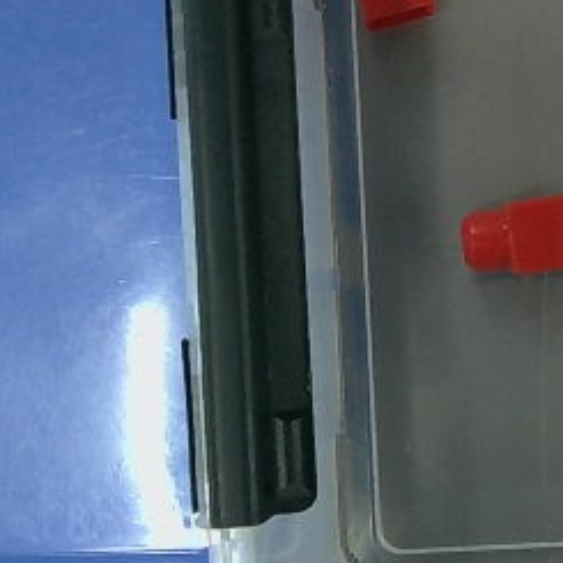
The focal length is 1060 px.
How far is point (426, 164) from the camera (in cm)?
48.8
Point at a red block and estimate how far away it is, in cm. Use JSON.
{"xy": [548, 233], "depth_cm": 45.5}
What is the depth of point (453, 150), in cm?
48.8
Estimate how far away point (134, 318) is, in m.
0.494
